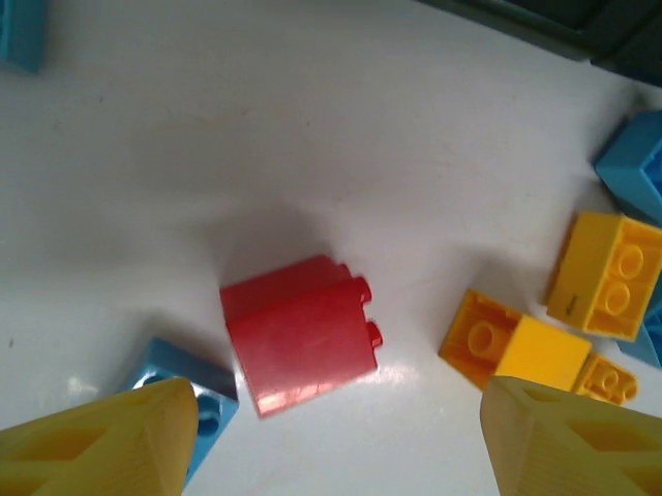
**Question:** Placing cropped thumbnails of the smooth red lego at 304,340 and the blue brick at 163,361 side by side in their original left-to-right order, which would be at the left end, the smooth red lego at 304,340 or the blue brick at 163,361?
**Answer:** The blue brick.

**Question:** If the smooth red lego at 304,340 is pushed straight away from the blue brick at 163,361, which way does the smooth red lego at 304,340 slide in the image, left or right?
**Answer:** Right.

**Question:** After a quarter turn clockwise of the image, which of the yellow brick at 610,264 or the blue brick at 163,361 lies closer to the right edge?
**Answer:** The yellow brick.

